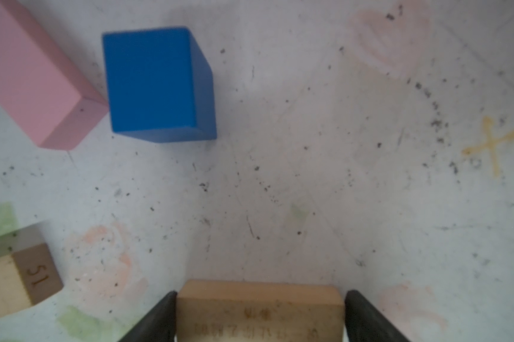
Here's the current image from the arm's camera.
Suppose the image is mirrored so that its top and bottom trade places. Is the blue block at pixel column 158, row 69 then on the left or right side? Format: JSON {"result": "left"}
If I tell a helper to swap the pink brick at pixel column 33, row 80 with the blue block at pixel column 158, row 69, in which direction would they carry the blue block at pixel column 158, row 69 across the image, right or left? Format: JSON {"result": "left"}
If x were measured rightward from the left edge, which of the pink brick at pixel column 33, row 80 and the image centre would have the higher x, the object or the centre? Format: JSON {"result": "the centre"}
